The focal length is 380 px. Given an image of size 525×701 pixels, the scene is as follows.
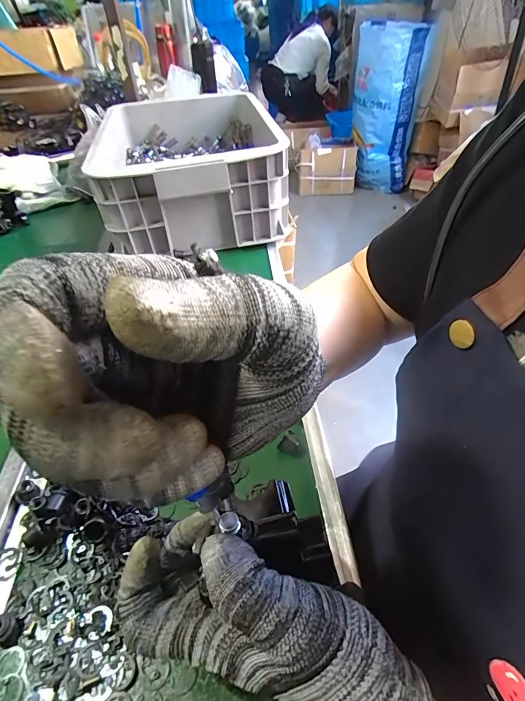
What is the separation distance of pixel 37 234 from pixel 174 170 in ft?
1.110

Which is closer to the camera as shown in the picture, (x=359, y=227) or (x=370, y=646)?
(x=370, y=646)

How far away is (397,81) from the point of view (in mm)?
1412

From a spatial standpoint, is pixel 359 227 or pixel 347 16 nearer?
pixel 347 16

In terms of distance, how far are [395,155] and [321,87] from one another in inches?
25.27

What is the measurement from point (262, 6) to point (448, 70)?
133.0 cm

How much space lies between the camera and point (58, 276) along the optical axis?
103mm

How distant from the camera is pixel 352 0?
4.802 ft

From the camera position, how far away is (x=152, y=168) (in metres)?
0.496

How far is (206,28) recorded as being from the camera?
4.399ft

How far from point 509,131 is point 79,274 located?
0.201 meters

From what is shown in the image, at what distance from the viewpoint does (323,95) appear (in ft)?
6.740

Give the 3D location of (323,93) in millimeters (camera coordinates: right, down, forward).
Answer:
(331, -1390, 2083)

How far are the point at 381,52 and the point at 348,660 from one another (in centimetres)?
174.2

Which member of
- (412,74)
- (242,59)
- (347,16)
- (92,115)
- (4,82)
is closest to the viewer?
(92,115)

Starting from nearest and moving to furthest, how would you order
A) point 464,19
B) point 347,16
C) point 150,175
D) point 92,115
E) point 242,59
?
point 150,175
point 92,115
point 464,19
point 347,16
point 242,59

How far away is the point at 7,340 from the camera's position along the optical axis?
0.274ft

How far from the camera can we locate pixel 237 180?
0.534 metres

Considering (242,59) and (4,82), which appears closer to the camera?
(4,82)

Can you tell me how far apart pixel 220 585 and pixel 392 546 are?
175 millimetres

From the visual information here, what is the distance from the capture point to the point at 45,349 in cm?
8.5

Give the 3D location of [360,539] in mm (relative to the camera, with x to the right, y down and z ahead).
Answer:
(88, 170, 347)

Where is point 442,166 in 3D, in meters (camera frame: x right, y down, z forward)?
(0.668, -0.682, 1.426)
